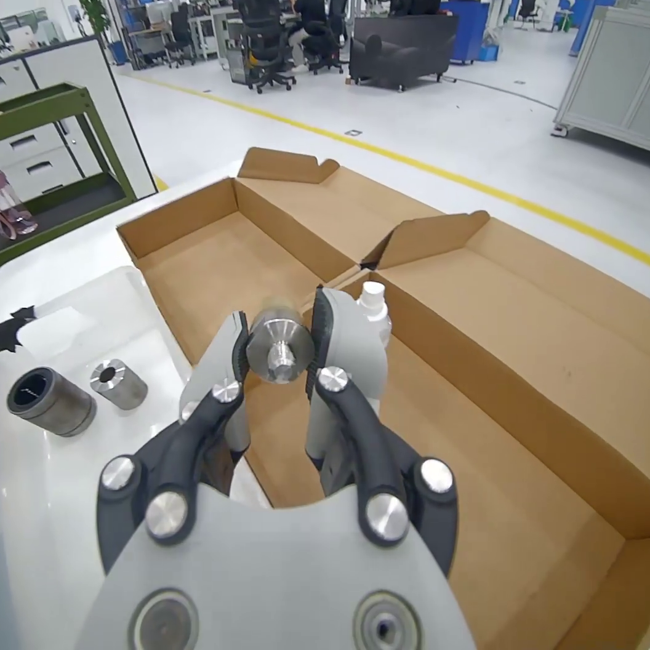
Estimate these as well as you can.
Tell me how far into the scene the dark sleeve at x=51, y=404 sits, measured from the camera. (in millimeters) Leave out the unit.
281

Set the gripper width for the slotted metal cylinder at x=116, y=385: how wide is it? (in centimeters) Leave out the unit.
3.7

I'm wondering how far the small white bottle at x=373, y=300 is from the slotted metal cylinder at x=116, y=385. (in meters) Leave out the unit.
0.264

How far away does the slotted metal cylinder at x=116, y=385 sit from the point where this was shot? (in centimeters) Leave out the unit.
29.8

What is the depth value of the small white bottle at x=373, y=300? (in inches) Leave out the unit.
8.7

